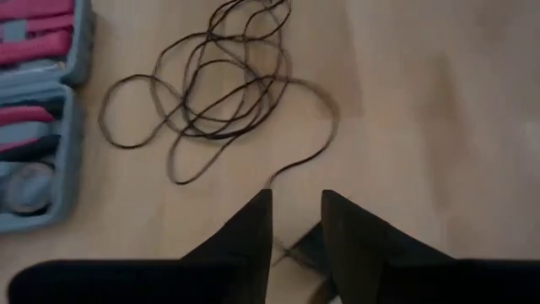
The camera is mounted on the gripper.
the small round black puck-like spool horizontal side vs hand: left
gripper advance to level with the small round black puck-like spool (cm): 9.3
